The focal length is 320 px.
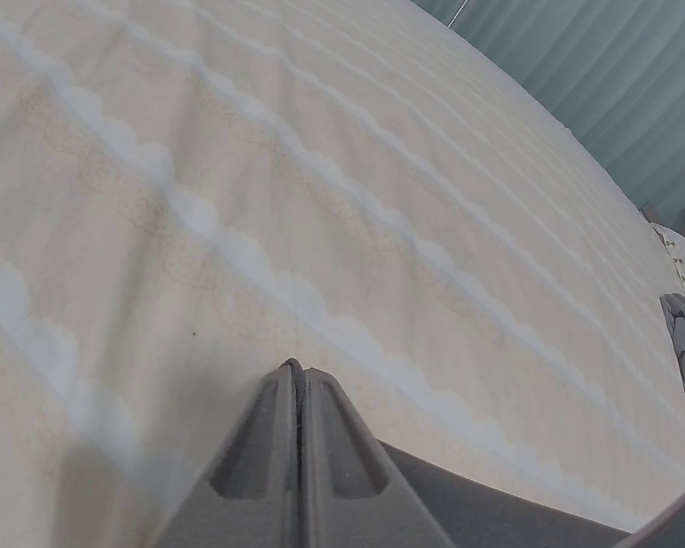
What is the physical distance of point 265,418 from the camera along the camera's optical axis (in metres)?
0.075

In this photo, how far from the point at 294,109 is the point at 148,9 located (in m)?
0.157

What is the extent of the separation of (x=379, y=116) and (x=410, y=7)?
814mm

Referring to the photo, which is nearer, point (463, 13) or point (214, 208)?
point (214, 208)

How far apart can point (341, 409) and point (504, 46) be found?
1.537 m

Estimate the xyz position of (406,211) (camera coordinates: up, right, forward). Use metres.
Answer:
(0.037, 0.039, 0.187)

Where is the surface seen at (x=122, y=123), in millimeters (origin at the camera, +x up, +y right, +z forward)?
(68, -103, 115)

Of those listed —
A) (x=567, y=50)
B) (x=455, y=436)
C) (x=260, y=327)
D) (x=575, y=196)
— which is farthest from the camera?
(x=567, y=50)

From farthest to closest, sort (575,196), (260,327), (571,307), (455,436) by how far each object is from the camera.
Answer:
1. (575,196)
2. (571,307)
3. (455,436)
4. (260,327)

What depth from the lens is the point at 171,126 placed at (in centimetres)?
12.8

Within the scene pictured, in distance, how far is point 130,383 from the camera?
83 millimetres

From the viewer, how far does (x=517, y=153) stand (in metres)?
0.373

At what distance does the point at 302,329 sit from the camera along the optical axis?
0.398ft

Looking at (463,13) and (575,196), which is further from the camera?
(463,13)

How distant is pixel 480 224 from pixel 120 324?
227mm

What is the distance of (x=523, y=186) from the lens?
12.49 inches

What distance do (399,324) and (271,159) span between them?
0.338ft

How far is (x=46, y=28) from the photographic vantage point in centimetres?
10.8

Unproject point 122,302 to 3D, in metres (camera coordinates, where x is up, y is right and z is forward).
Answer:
(-0.012, -0.072, 0.090)

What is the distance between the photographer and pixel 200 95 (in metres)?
0.147

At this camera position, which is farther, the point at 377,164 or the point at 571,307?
the point at 571,307

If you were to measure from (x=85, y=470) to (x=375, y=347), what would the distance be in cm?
11.1

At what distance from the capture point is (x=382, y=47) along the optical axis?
0.337m
